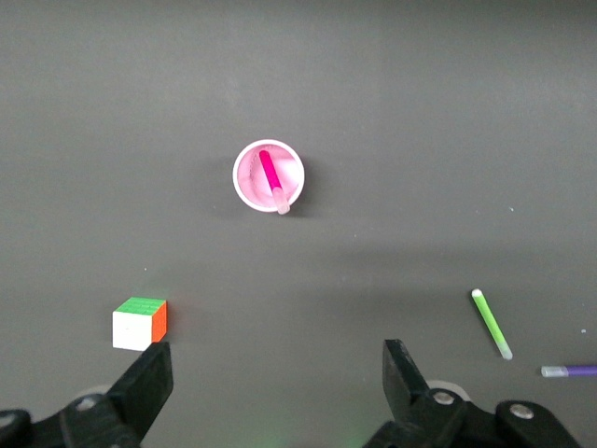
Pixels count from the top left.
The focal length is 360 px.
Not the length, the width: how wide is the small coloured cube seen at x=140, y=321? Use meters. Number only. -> 0.080
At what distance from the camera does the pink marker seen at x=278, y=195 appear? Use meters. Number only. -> 0.461
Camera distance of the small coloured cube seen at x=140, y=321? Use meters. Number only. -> 0.549
